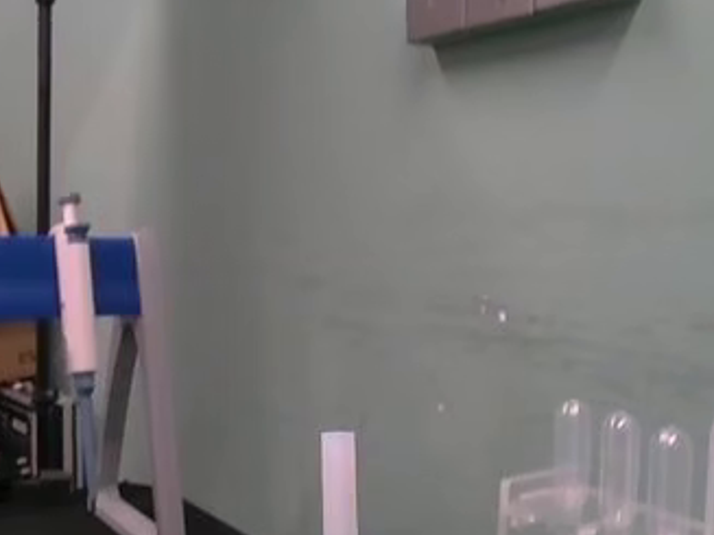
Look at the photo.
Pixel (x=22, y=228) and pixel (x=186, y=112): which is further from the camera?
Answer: pixel (x=22, y=228)
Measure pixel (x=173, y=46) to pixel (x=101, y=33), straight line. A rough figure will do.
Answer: 0.3 metres
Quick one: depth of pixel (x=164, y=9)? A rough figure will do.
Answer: 1.4 metres
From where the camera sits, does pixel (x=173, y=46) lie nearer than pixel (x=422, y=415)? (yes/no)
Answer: no
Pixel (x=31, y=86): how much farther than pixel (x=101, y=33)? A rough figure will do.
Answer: 0.4 metres
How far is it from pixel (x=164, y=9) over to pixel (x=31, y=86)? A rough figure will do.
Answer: 0.7 metres
